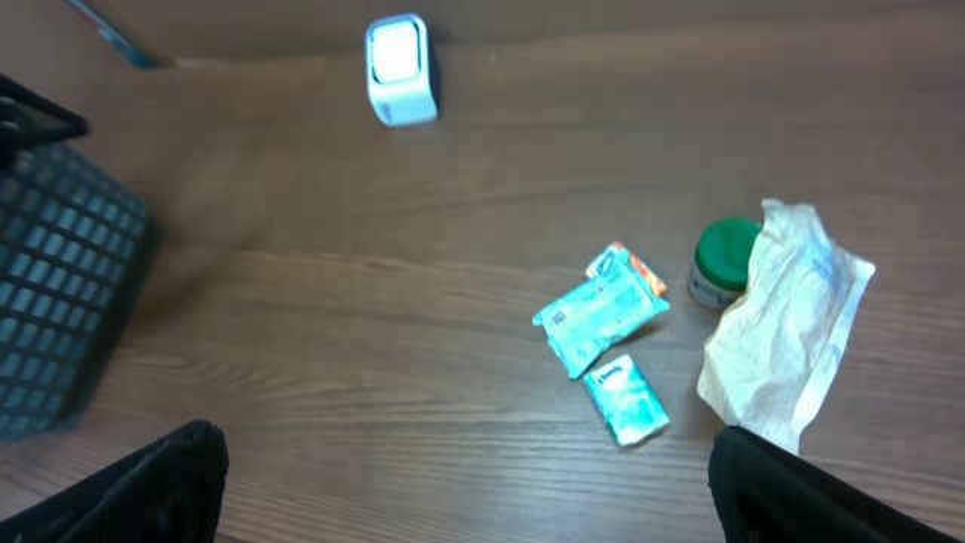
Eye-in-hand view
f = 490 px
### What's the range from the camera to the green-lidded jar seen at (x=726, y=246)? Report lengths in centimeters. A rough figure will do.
The green-lidded jar seen at (x=726, y=246) sits about 44 centimeters away.

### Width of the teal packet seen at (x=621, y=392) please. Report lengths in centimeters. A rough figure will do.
Roughly 5 centimeters.

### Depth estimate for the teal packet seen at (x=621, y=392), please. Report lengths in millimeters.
Roughly 469 millimeters.

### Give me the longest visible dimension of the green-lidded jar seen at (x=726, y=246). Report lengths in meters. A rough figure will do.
Somewhere around 0.09 meters.

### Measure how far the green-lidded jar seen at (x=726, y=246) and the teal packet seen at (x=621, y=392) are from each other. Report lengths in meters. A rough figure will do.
0.17 meters

